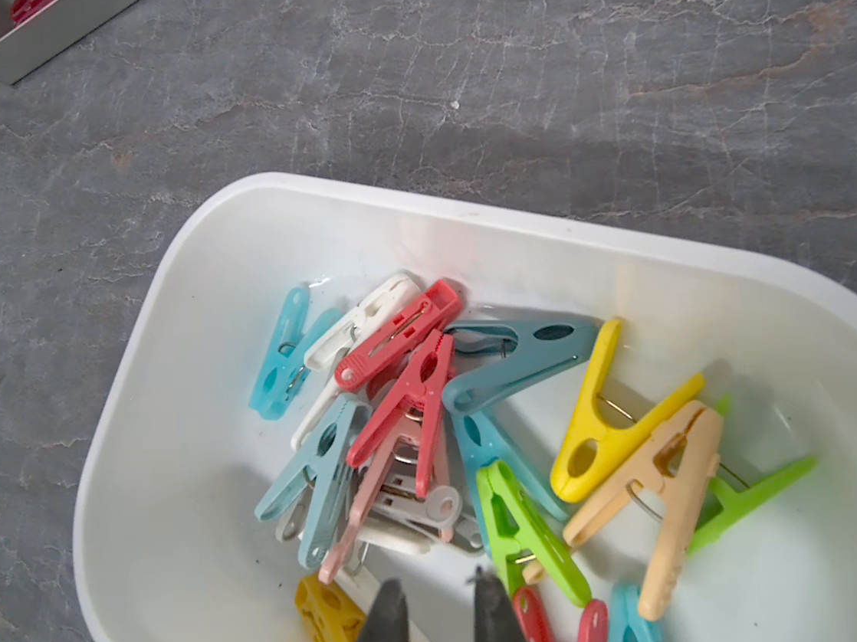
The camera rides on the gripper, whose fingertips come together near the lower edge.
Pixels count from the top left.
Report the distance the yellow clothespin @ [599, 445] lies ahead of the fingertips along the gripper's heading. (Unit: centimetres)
7.2 cm
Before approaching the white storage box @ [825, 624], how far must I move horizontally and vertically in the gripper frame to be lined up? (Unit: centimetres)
Right by 10.9 cm; down by 4.8 cm
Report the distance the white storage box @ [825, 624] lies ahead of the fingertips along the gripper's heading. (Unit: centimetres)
3.2 cm
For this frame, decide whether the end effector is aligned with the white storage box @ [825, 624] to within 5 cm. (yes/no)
No
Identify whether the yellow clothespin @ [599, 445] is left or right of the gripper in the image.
Right
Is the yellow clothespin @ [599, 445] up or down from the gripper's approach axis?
Down
